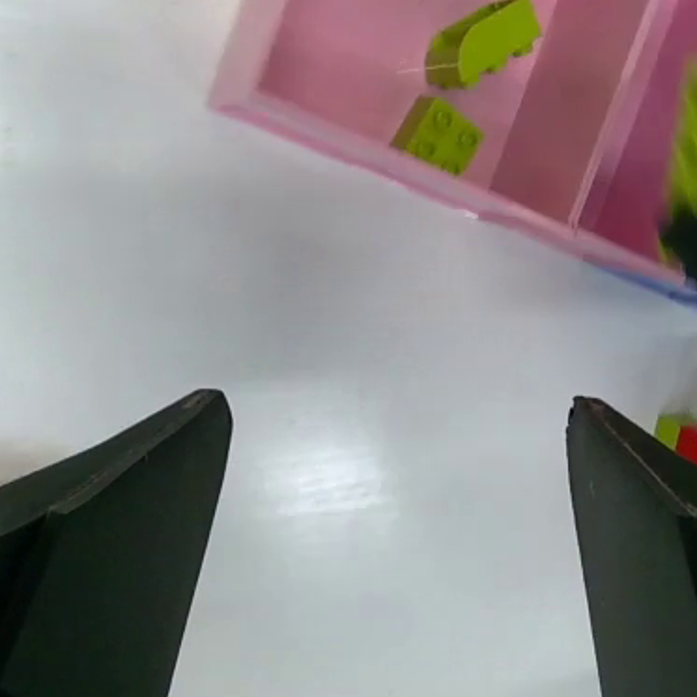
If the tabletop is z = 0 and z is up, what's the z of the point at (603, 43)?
5.2 centimetres
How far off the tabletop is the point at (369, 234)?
0.0 centimetres
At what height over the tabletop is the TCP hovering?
20.0 centimetres
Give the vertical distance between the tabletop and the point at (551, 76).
2.2 centimetres
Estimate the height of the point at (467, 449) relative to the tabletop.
0.0 centimetres
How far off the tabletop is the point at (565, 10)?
1.5 centimetres
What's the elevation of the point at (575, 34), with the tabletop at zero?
2.9 centimetres
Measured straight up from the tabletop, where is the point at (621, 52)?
6.6 centimetres
